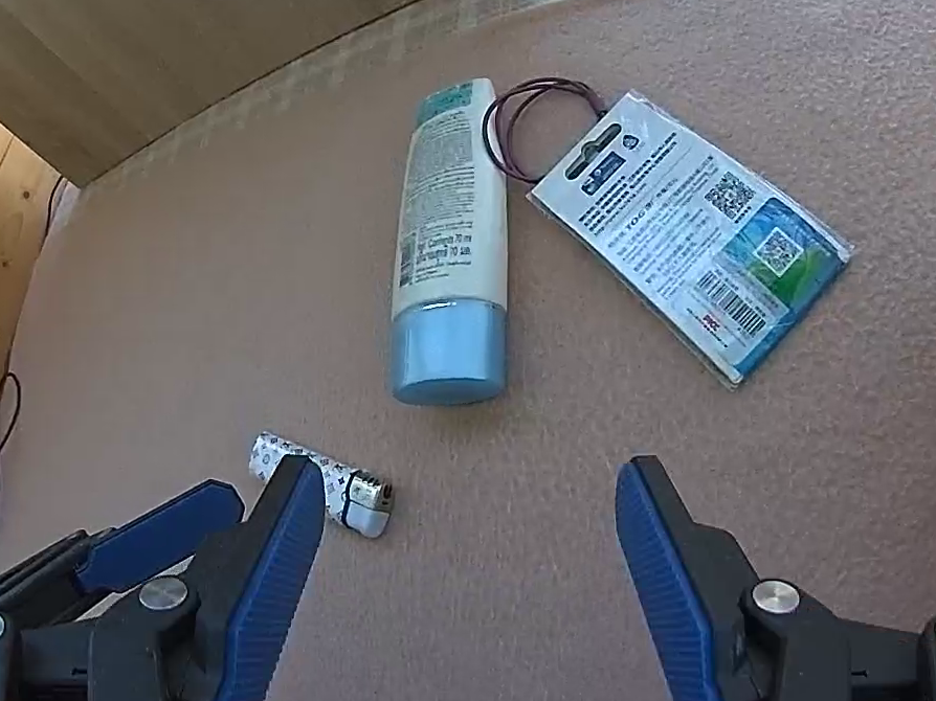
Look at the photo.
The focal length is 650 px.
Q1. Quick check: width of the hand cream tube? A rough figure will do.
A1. about 43 mm

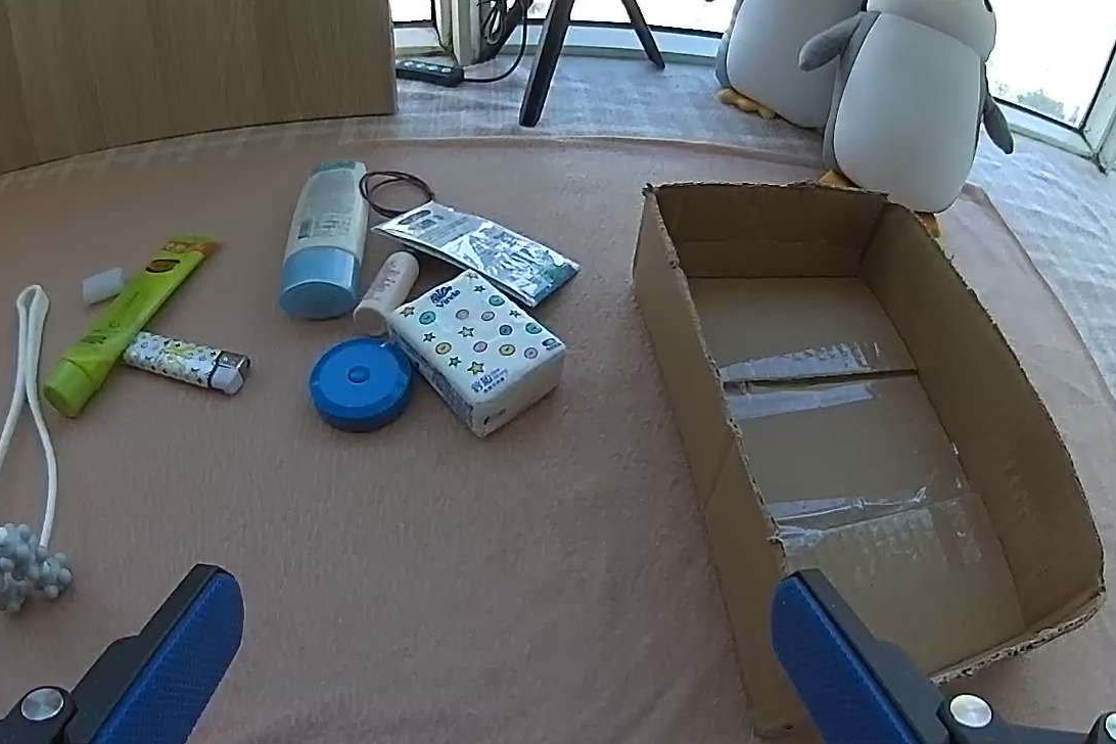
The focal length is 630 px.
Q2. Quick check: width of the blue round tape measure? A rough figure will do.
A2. about 49 mm

